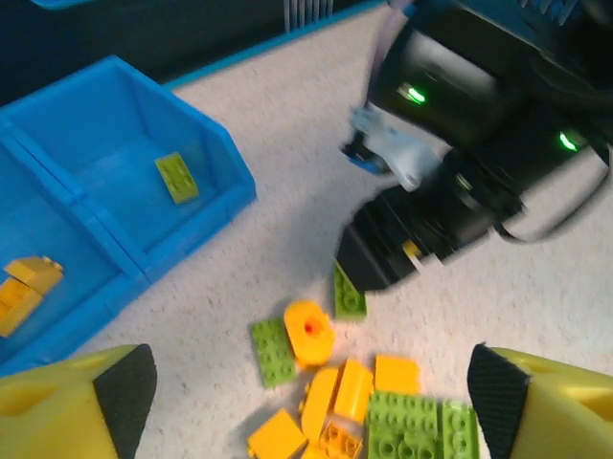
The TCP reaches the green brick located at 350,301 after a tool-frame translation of 1.5 in right, 6.6 in down and 9.5 in forward.
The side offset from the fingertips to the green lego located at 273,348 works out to 1.5 in left.
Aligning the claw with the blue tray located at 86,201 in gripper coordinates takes 7.9 in left and 2.2 in down.
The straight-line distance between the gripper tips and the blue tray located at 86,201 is 12.3 in.
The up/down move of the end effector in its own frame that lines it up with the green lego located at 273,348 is 7.7 in down.
